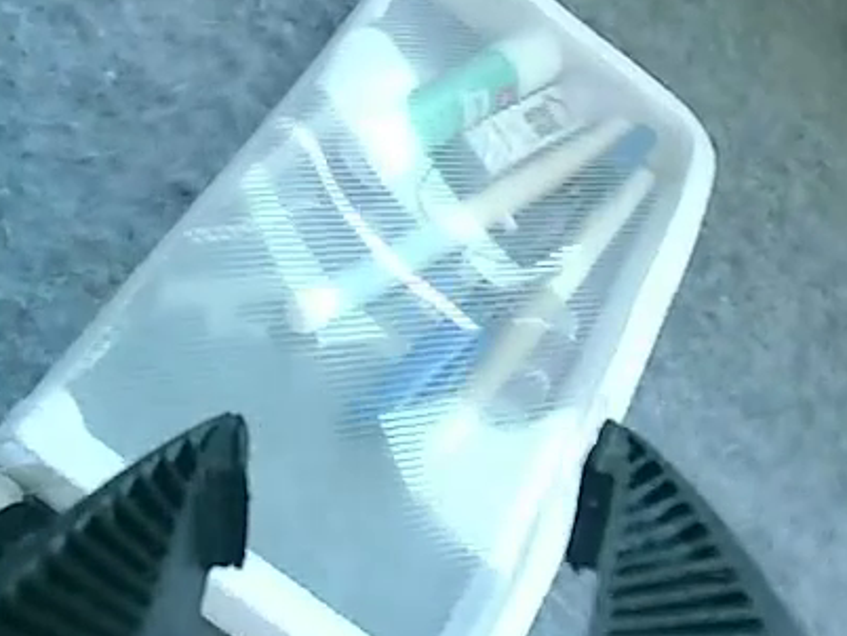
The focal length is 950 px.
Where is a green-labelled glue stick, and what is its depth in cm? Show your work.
Pixel: (519, 64)
Endpoints: (470, 59), (499, 110)
Size in the image = √((499 − 470)² + (110 − 59)²) = 59 px
Physical size ≈ 1.9 cm
Depth = focal length × physical size / size in the image = 950 × 1.9 / 59 = 30.6 cm
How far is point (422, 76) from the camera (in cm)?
29.0
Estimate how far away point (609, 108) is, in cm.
30.4
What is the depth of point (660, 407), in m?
0.27
